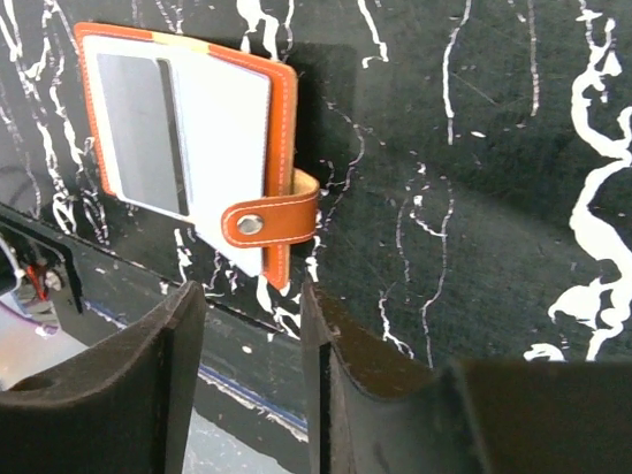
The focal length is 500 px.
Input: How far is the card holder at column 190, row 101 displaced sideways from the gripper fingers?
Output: left 30 mm
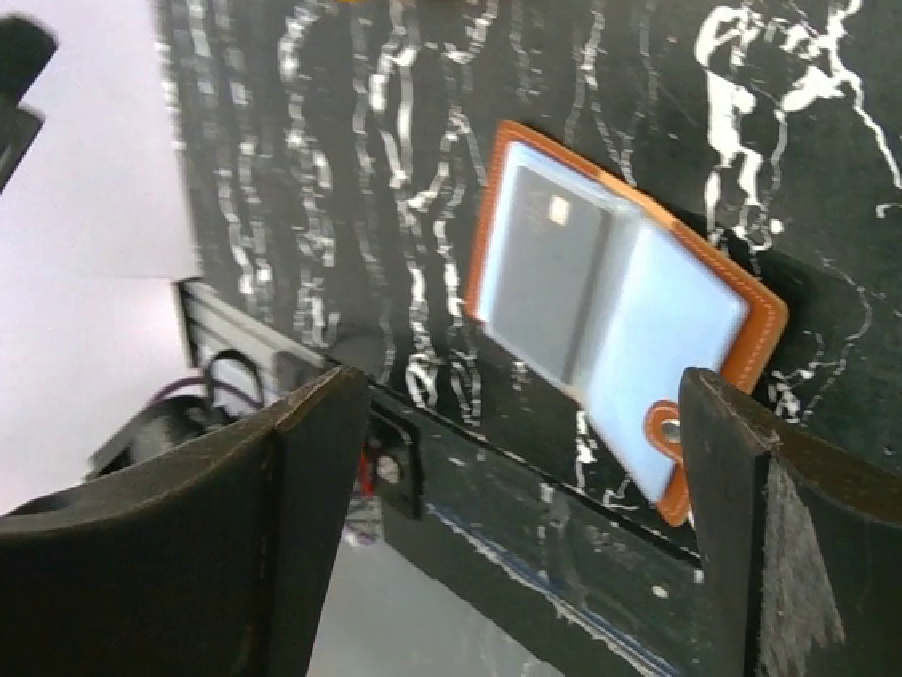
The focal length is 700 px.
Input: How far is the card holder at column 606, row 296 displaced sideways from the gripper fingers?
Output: right 30 mm
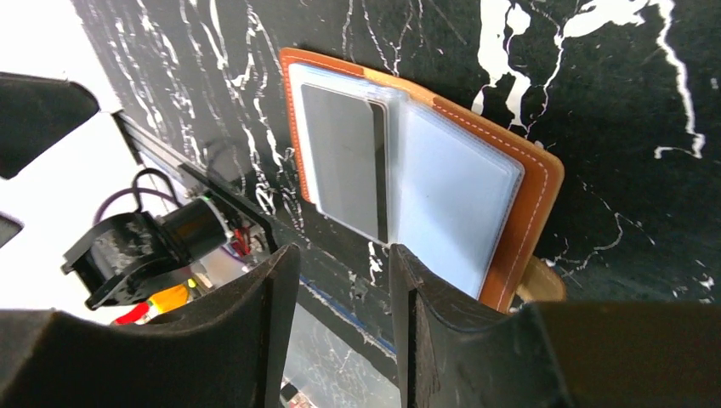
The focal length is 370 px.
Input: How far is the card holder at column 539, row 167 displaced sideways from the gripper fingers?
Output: right 63 mm
